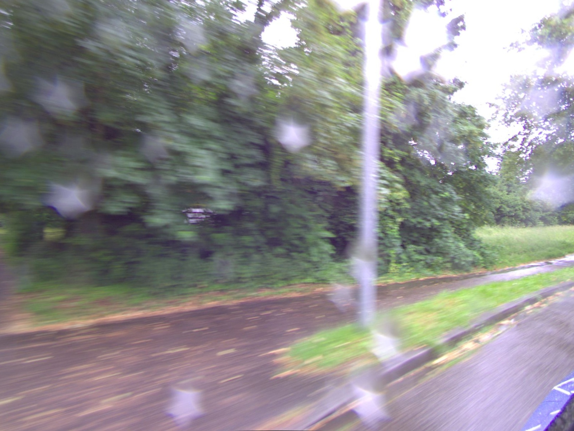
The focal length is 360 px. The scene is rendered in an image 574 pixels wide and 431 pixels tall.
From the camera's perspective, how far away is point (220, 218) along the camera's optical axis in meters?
9.86

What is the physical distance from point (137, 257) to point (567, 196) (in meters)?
26.2

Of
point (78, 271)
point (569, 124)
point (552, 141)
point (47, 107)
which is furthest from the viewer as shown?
point (569, 124)

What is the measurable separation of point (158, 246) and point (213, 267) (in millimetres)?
1454

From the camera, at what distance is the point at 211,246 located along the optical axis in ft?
27.8

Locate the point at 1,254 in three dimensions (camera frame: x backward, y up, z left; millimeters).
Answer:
(-12599, -1343, 10259)

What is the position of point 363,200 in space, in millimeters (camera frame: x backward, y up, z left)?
(-4282, 170, -910)

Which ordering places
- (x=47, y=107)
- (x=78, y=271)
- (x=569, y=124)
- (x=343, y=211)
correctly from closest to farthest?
1. (x=47, y=107)
2. (x=78, y=271)
3. (x=343, y=211)
4. (x=569, y=124)

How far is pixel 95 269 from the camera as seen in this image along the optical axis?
798cm

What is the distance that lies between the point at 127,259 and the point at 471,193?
17.9m

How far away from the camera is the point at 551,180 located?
25.5 metres

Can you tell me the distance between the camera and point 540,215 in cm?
5227

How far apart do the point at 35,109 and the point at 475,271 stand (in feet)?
55.1

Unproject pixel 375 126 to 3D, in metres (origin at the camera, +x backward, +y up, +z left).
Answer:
(-4.23, 1.01, -1.05)

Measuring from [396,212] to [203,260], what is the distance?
809 centimetres

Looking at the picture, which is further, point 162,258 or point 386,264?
point 386,264

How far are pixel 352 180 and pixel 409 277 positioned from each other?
5985 millimetres

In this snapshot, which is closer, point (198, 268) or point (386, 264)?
point (198, 268)

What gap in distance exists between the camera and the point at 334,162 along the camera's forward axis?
725 cm

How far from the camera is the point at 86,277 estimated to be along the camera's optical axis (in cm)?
767

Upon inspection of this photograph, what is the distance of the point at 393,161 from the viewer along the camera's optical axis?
13806 millimetres

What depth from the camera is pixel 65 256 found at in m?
7.93
